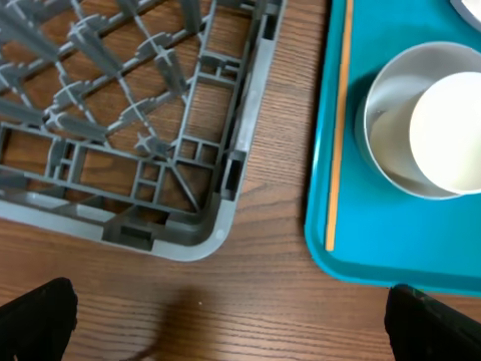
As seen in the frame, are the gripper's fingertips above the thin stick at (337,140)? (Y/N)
N
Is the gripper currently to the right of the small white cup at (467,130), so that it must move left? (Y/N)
N
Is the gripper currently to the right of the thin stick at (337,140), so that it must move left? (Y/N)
N
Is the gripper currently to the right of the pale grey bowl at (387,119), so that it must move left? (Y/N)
N
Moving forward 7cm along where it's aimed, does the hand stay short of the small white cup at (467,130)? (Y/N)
Y
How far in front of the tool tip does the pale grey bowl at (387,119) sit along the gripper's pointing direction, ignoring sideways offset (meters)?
0.173
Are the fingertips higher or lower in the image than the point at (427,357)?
higher
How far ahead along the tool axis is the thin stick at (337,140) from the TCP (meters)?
0.202
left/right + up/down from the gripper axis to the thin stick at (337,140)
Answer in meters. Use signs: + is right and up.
(0.092, -0.022)
